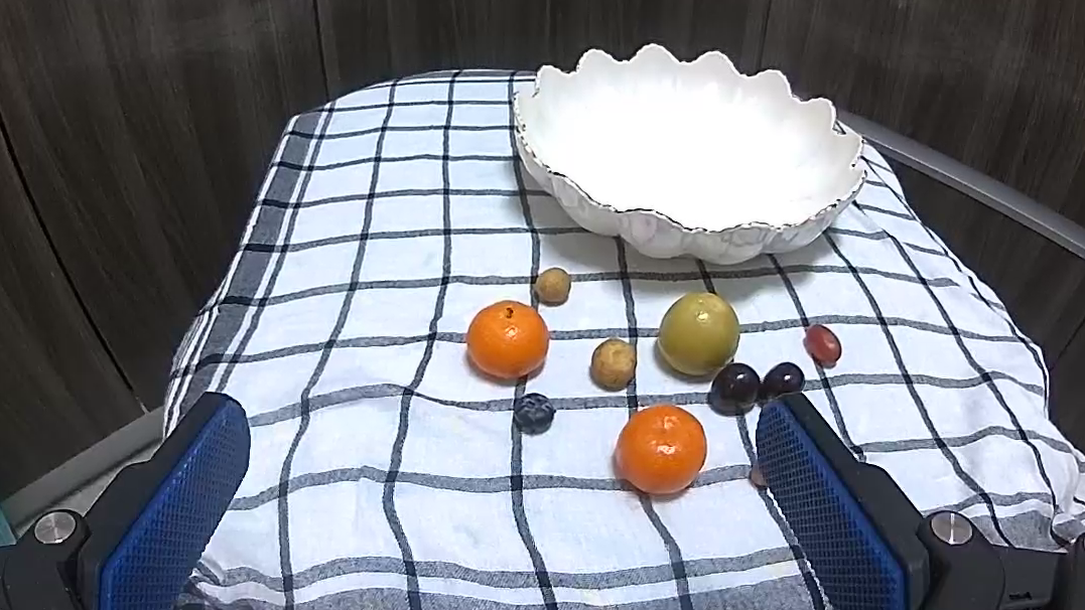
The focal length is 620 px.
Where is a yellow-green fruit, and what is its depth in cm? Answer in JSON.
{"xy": [697, 338], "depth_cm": 32.8}
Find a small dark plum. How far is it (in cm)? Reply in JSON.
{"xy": [736, 389], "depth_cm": 31.3}
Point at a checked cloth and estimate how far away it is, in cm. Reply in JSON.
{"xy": [422, 588], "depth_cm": 24.1}
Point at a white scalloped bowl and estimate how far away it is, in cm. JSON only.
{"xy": [674, 157], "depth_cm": 54.3}
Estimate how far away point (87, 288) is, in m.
0.617
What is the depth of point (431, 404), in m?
0.325
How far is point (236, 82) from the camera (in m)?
0.670
